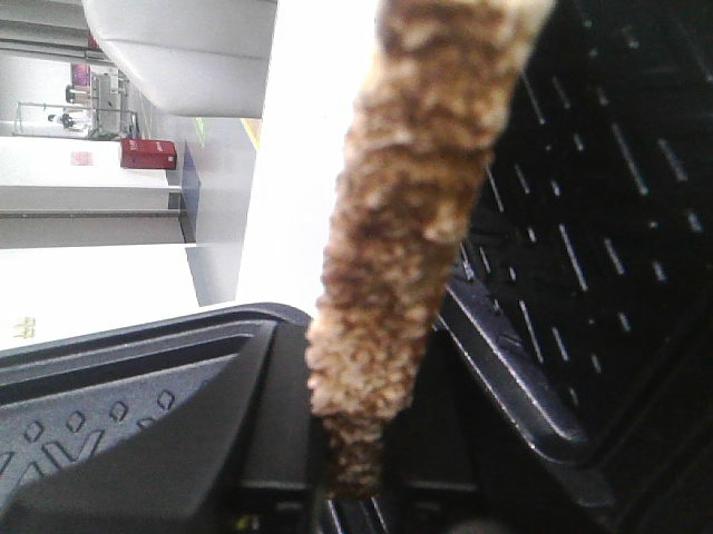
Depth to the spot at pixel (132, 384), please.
Around 182 mm.
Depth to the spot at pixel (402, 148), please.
Around 61 mm.
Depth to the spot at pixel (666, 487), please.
Around 111 mm.
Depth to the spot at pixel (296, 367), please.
Around 97 mm.
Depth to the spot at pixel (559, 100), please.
Around 137 mm.
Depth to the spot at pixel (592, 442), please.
Around 127 mm.
